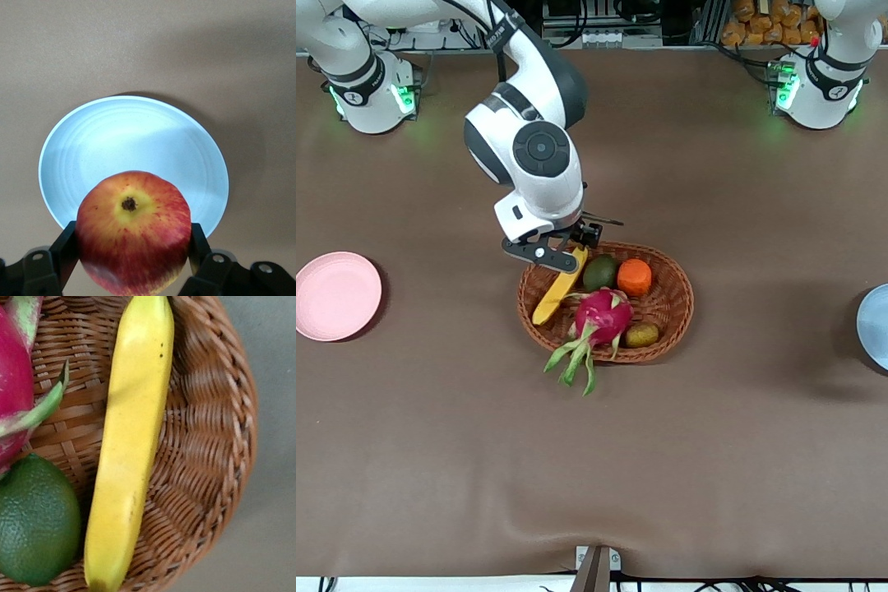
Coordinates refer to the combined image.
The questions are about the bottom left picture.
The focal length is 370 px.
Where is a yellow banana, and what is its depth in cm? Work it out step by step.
Location: (126, 444)
Endpoints: (100, 452), (153, 460)
Span in the image = sqrt((153 - 100)**2 + (460 - 452)**2) = 54 px
Physical span ~ 3.4 cm
Distance = focal length * physical span / span in the image = 370 * 3.4 / 54 = 23.3 cm
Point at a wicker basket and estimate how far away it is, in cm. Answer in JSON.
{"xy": [218, 453], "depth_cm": 23.4}
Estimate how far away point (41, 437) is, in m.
0.267
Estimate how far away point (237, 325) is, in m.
0.269
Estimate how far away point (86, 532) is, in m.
0.261
